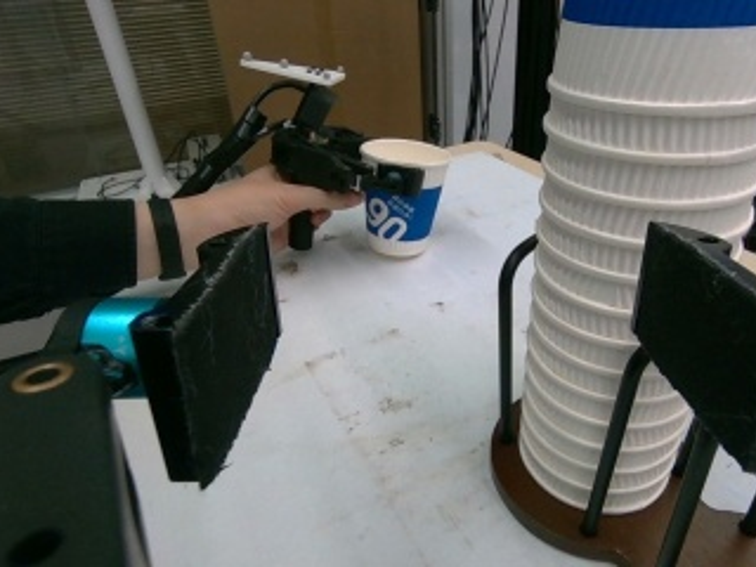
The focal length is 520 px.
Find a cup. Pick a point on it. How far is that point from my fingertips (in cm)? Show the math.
Where the fingertips would meet: pixel (455, 312), depth: about 11.2 cm
Cup: pixel (400, 213), depth: about 45.4 cm
Forward = object depth - fingertip depth = 45.4 - 11.2 = 34.2 cm
Right of the fingertips: about -2.2 cm
Down from the fingertips: about -6.7 cm
Straight-line distance = sqrt(forward^2 + right^2 + down^2) = sqrt(34.2^2 + (-2.2)^2 + (-6.7)^2) = 34.9 cm
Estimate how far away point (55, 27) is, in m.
1.740
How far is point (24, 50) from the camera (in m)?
1.723
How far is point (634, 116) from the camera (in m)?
0.155
